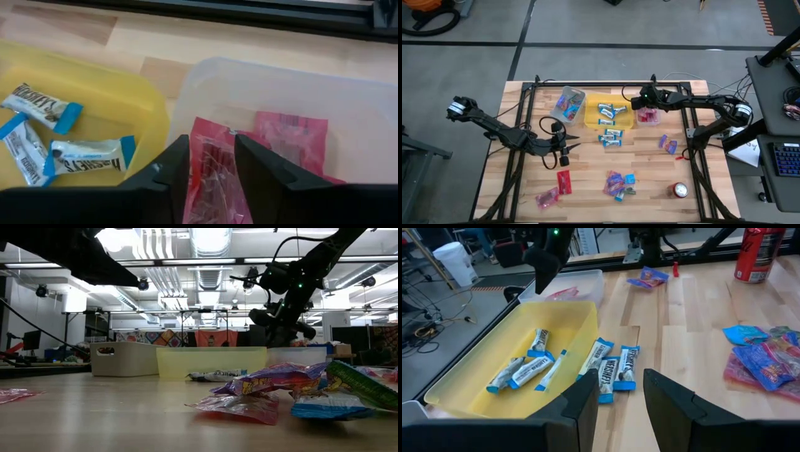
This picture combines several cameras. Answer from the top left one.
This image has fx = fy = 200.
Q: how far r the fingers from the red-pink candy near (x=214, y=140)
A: 2.1 centimeters
